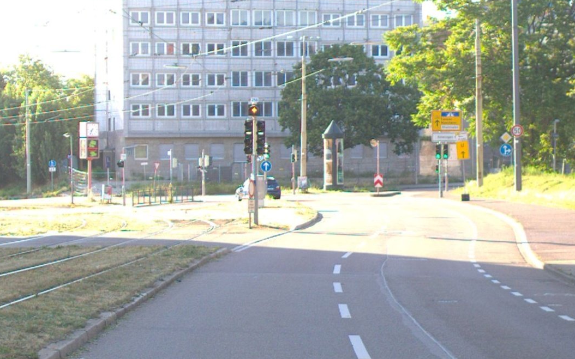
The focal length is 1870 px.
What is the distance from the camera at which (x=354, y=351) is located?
1910 cm

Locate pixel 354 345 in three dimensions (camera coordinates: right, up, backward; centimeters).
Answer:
(72, -176, -1991)

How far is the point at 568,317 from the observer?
25.6 meters

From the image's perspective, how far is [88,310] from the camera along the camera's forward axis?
22.3 meters

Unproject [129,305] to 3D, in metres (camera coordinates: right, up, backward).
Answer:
(-2.06, -1.63, -24.28)

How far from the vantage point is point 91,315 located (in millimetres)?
21514

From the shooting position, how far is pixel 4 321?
1958 cm

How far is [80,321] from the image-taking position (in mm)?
20487

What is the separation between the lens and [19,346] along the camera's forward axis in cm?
1712

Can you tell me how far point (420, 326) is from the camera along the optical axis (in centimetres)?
2324

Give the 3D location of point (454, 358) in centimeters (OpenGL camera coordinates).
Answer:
(167, -177, -1860)

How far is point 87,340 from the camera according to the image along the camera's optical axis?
18651 millimetres
